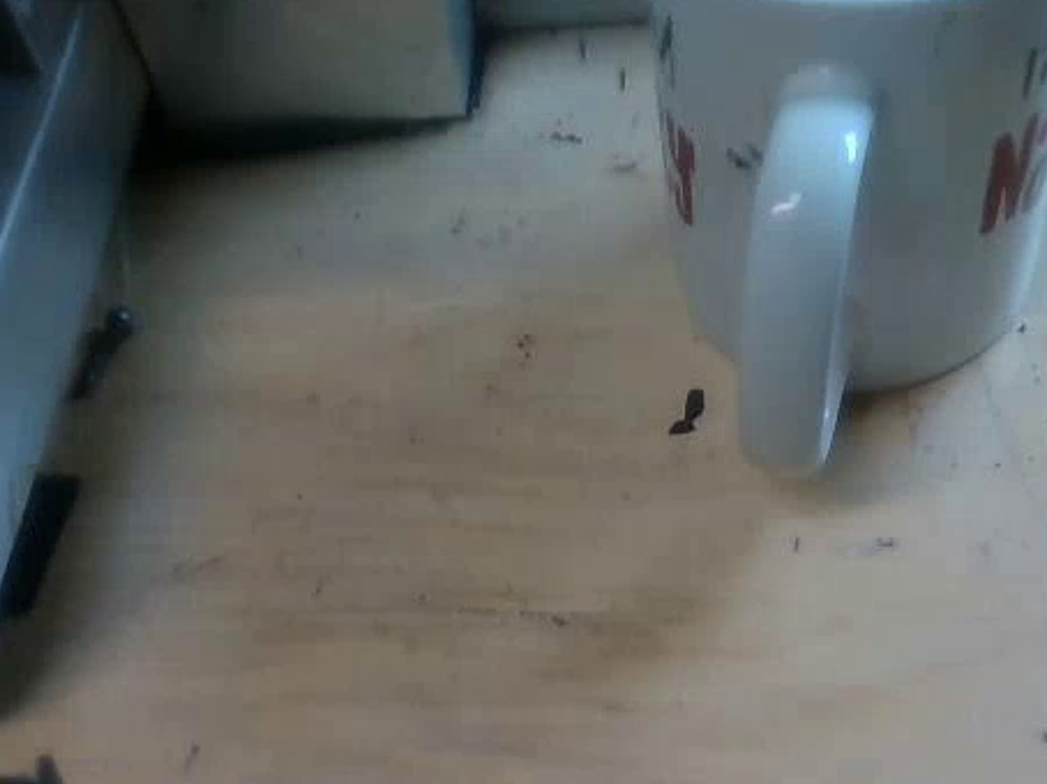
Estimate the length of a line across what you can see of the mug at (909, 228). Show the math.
Real size ≈ 7.3 cm
Edge pixels: (674, 228), (1041, 228)
Size in the image = 1041 - 674 = 367 px
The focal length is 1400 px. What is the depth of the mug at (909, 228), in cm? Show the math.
Depth = focal length × real size / size in the image = 1400 × 7.3 / 367 = 27.8 cm
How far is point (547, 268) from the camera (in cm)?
33.3
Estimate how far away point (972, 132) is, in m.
0.25
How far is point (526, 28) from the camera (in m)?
0.38
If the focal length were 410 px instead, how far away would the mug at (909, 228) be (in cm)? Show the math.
Depth = focal length × real size / size in the image = 410 × 7.3 / 367 = 8.2 cm
